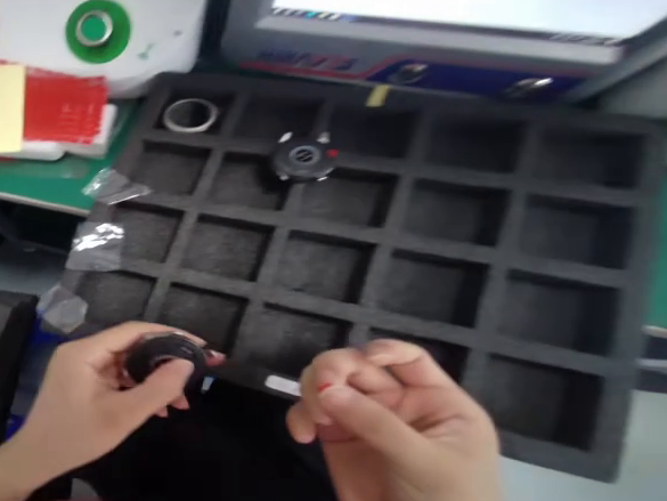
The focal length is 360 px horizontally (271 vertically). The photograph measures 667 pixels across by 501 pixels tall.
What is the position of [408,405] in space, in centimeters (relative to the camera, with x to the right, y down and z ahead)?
(3.2, 9.8, 21.8)

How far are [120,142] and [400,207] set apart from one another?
8.65 inches

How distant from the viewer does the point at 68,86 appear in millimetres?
273

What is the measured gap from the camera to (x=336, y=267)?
0.32 meters

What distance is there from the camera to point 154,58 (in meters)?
0.30

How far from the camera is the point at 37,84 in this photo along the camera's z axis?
0.861ft

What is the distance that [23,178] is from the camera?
28.0cm

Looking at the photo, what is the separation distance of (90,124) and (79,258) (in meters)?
0.17

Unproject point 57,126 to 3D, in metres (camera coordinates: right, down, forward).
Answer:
(-0.209, -0.150, 0.263)

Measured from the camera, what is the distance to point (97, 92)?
0.28 m

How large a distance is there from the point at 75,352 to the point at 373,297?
0.675 ft

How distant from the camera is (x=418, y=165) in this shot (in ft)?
1.12

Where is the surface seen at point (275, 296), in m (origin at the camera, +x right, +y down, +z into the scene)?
(-0.032, 0.042, 0.279)

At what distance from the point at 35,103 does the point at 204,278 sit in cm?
25.6

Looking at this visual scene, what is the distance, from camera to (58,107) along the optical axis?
26.7 centimetres

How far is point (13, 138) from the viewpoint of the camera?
246 millimetres

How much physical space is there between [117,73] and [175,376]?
32.8 centimetres

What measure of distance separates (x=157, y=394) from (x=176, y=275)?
11.9 cm
